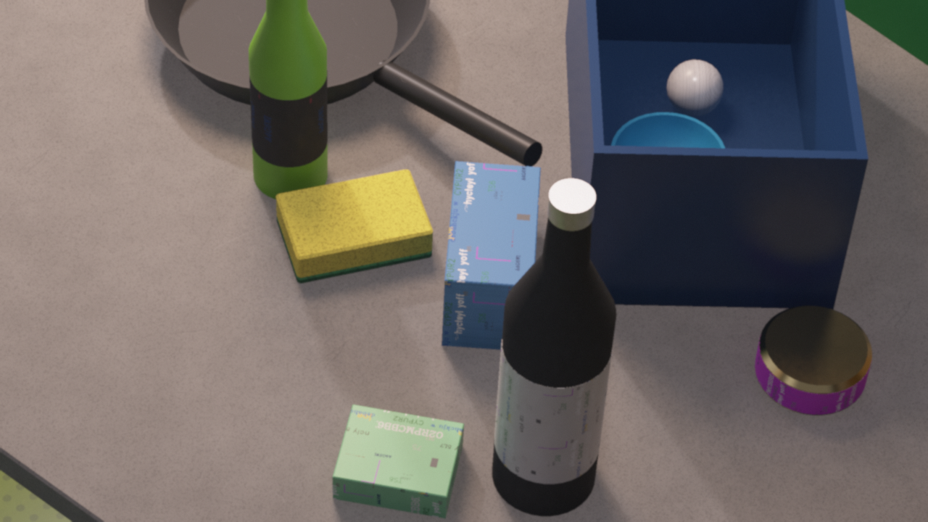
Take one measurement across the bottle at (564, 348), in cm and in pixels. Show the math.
True span ~ 7.4 cm
Edges: (502, 343), (611, 352)
Span in the image = sqrt((611 - 502)**2 + (352 - 343)**2) = 109 px
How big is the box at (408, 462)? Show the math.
True span ~ 8.5 cm
Edges: (340, 451), (456, 471)
Span in the image = sqrt((456 - 340)**2 + (471 - 451)**2) = 118 px
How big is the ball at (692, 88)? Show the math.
True span ~ 4.6 cm
Edges: (667, 88), (723, 88)
Span in the image = 723 - 667 = 56 px
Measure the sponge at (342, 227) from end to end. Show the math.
True span ~ 11.3 cm
Edges: (282, 240), (425, 211)
Span in the image = sqrt((425 - 282)**2 + (240 - 211)**2) = 146 px
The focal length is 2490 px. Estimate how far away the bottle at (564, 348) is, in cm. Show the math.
Distance from the camera = focal length * true span / span in the image = 2490 * 7.4 / 109 = 169.0 cm
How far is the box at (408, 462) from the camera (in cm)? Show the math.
Distance from the camera = focal length * true span / span in the image = 2490 * 8.5 / 118 = 179.4 cm
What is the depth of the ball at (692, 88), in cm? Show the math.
Distance from the camera = focal length * true span / span in the image = 2490 * 4.6 / 56 = 204.5 cm
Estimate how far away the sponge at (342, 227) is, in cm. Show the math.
Distance from the camera = focal length * true span / span in the image = 2490 * 11.3 / 146 = 192.7 cm
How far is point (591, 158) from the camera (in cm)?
182.7
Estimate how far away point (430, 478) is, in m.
1.784
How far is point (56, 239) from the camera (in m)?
1.956
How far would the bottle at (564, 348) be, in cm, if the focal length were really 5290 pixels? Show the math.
Distance from the camera = focal length * true span / span in the image = 5290 * 7.4 / 109 = 359.1 cm
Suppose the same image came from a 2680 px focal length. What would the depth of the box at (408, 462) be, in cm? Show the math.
Distance from the camera = focal length * true span / span in the image = 2680 * 8.5 / 118 = 193.1 cm
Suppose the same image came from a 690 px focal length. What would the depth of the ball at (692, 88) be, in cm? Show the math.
Distance from the camera = focal length * true span / span in the image = 690 * 4.6 / 56 = 56.7 cm
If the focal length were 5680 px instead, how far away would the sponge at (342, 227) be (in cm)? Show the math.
Distance from the camera = focal length * true span / span in the image = 5680 * 11.3 / 146 = 439.6 cm
